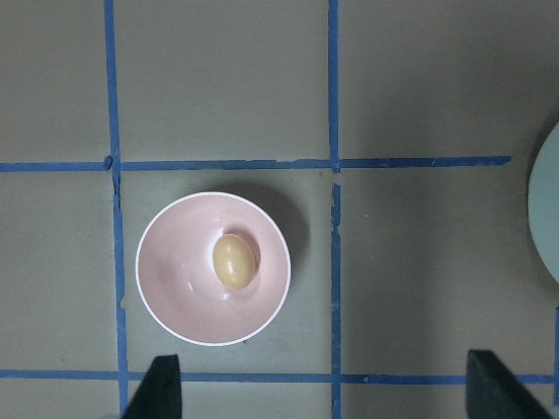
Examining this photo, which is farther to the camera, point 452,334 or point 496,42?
point 452,334

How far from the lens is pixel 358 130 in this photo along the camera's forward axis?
497mm

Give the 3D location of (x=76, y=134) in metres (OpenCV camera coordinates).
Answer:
(-0.223, -0.083, 0.515)

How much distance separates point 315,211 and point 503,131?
0.703 ft

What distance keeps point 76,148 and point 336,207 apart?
0.293 m

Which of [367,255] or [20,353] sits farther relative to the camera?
[20,353]

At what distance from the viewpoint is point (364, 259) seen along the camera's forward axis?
51.1 centimetres

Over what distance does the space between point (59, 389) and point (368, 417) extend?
35.3cm

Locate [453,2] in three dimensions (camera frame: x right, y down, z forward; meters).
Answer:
(0.180, -0.214, 0.479)

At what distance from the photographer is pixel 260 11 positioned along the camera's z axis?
1.612ft

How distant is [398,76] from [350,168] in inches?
4.26

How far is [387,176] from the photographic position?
0.500 m

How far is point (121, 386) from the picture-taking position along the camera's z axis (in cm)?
54.1

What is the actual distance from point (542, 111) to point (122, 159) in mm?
450

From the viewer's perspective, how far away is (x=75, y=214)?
1.720 feet

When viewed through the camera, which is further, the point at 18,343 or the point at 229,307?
the point at 18,343

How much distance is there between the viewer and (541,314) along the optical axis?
0.505 m

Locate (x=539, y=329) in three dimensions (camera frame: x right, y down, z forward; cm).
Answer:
(28.0, 12.9, 50.6)

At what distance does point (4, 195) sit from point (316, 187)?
34.8 centimetres

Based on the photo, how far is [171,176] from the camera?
51.5 cm

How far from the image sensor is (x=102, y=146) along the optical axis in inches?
20.27
